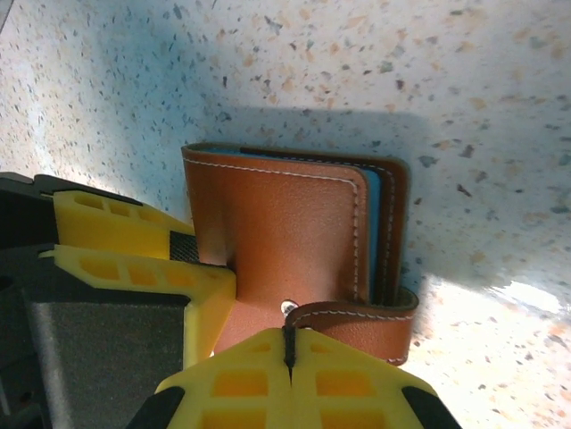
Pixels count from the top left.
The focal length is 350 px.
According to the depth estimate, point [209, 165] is 11.6 centimetres from the camera.
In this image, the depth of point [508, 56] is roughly 7.6 centimetres.
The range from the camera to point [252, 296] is 12.7 centimetres.
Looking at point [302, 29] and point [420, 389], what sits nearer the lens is point [420, 389].
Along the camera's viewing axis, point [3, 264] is 8.2 centimetres out.
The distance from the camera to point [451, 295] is 10.3 centimetres.
